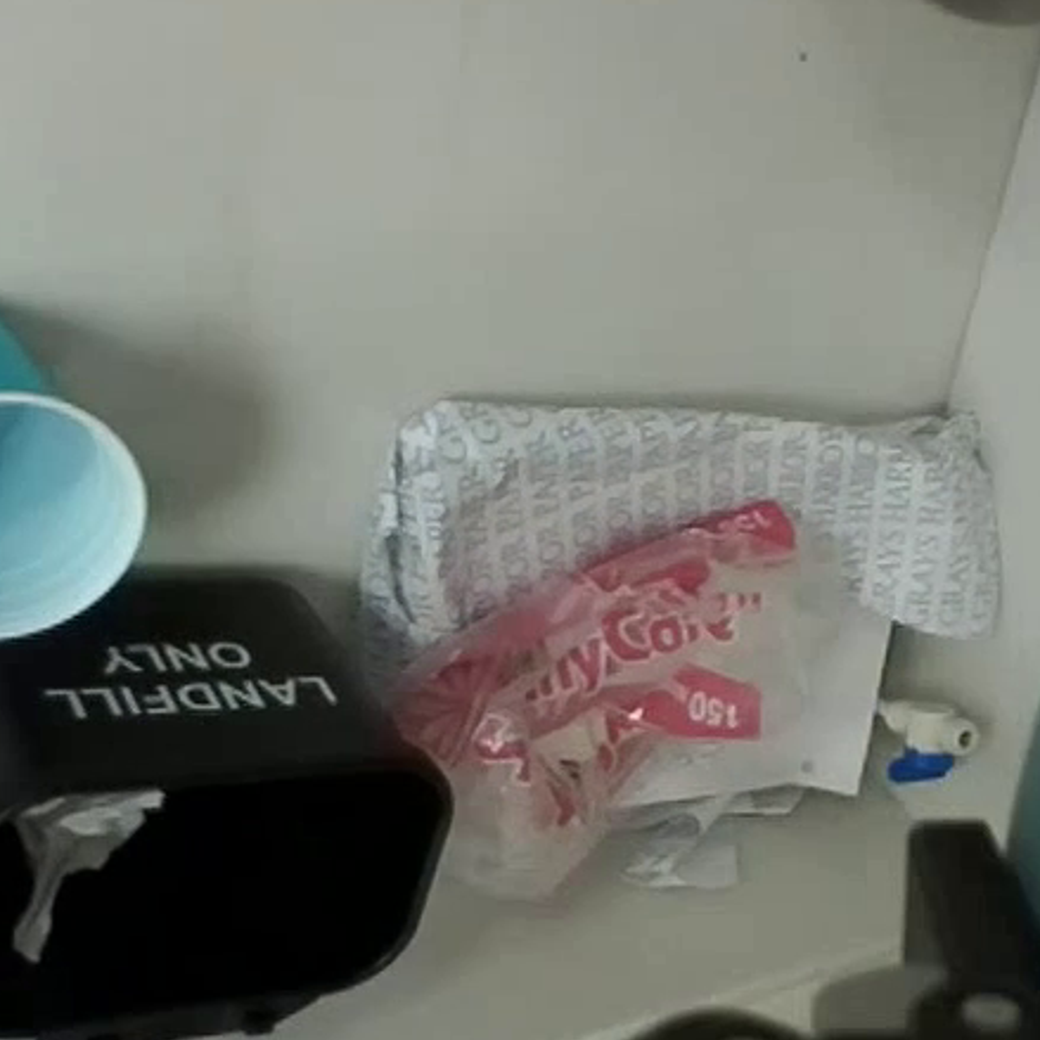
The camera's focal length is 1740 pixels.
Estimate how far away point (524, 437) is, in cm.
78.4
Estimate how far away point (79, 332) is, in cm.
69.0
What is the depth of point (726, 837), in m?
0.99
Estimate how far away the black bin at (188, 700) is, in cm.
73.7
